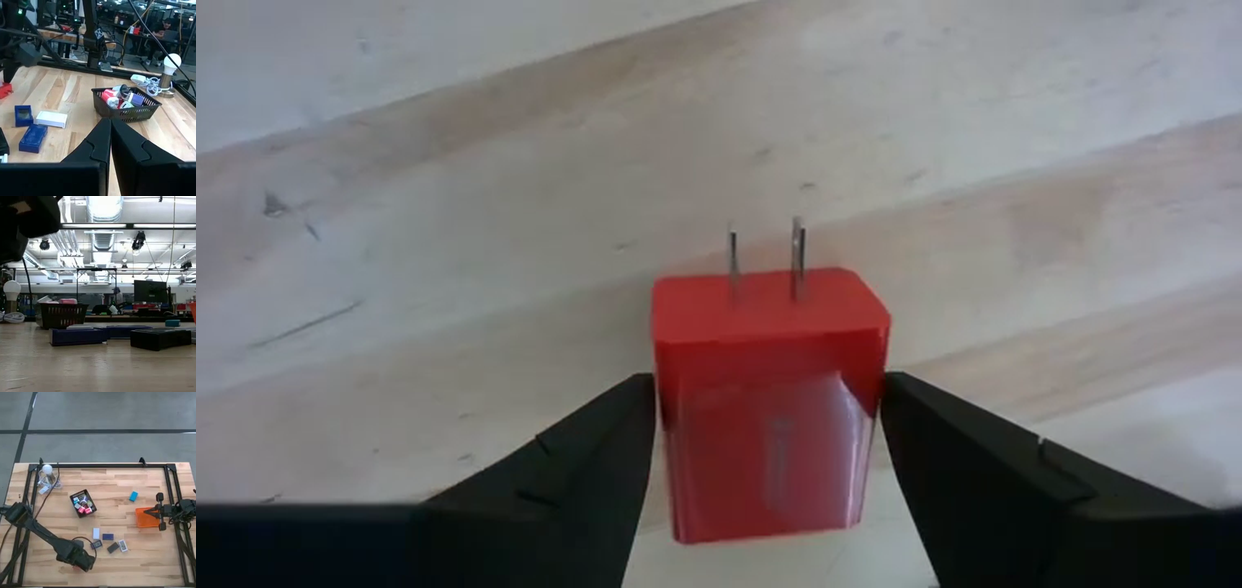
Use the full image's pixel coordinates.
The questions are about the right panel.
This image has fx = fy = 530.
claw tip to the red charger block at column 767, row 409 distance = 0.9cm
